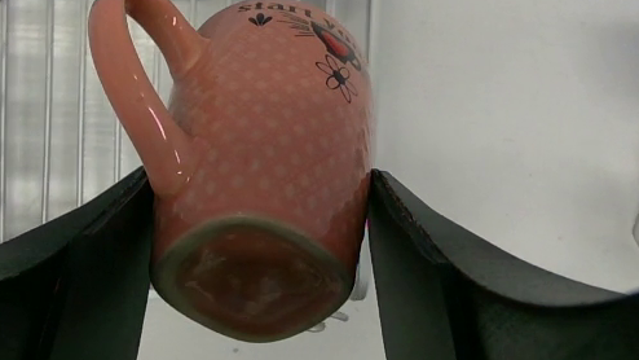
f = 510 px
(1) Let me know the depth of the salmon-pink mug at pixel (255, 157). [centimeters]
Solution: 11.4 cm
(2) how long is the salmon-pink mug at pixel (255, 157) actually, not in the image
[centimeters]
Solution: 9.3 cm
